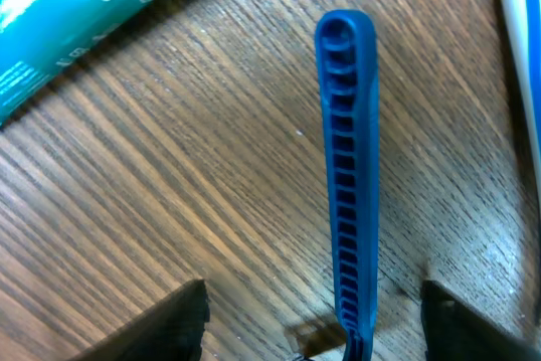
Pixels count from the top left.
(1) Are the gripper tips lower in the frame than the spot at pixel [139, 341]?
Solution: no
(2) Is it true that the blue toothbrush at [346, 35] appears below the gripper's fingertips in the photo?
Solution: no
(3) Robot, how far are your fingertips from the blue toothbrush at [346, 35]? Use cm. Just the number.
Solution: 7.0
